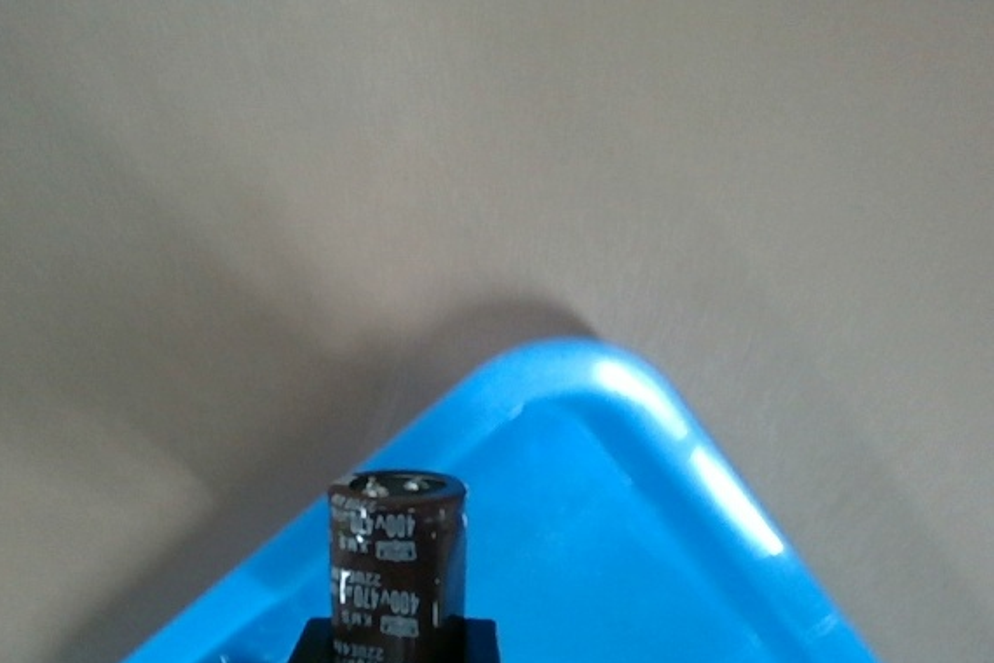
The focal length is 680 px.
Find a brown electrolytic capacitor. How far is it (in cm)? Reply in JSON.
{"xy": [398, 524], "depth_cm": 13.2}
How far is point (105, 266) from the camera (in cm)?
18.7
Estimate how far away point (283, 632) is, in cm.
21.2
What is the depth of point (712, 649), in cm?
22.7
